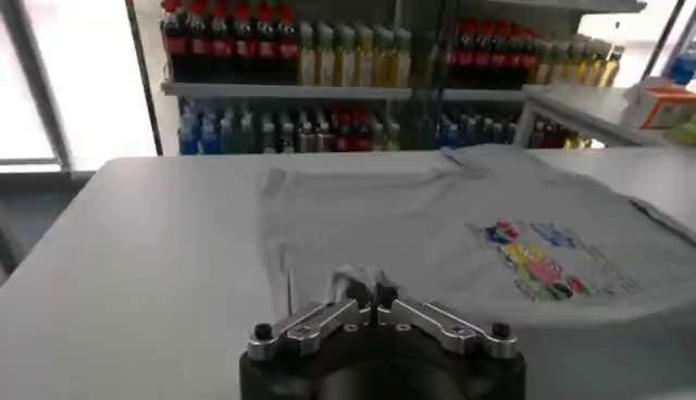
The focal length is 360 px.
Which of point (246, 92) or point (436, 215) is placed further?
point (246, 92)

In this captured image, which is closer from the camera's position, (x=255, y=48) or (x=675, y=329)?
(x=675, y=329)

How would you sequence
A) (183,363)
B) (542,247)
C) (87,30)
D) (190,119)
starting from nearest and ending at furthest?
(183,363), (542,247), (190,119), (87,30)

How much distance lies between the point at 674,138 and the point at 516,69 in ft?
2.259

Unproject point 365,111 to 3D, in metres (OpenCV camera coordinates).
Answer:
(0.068, -0.379, 1.459)

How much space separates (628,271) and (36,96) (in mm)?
2209

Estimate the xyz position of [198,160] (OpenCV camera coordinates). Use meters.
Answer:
(-0.244, -0.072, 0.581)

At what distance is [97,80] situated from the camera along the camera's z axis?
167.4 centimetres

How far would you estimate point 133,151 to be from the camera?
1.874m

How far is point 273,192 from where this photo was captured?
510 millimetres

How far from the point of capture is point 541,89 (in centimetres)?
127.9

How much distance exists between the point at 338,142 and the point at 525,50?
2.766ft

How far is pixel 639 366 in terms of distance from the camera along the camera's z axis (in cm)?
30.9

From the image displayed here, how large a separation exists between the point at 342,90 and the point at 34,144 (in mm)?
1614

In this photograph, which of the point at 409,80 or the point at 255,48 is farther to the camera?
the point at 409,80

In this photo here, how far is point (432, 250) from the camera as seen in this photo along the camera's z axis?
424 millimetres

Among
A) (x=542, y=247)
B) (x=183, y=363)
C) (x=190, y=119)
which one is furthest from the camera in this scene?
(x=190, y=119)

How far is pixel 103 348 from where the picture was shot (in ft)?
0.932

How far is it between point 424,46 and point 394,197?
959 millimetres

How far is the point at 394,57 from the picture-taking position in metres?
1.328

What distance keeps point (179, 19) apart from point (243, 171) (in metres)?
0.871

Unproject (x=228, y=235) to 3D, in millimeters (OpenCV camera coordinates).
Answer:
(-141, 36, 421)

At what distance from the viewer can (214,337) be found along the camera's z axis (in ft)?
0.985
